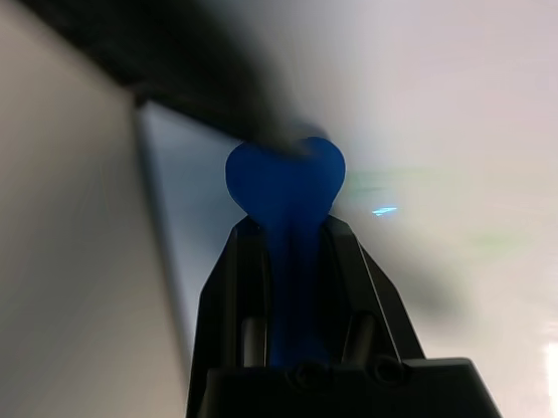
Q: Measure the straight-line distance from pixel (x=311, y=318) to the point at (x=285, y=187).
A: ~3.9cm
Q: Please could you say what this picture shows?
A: It shows a close-up view of black gripper parts around a dark blue two-lobed shape, with a blurred dark object above and a pale, shiny surface behind.
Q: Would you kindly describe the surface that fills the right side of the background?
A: It is a pale, slightly shiny surface, blurred, with faint greenish patches and a small bright blue mark or reflection.
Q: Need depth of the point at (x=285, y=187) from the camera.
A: ~12.0cm
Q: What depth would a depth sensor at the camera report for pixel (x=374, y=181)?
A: ~13.6cm
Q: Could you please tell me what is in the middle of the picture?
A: It is a smooth, dark blue shape with two rounded lobes at the top, though I can't tell exactly what it is.
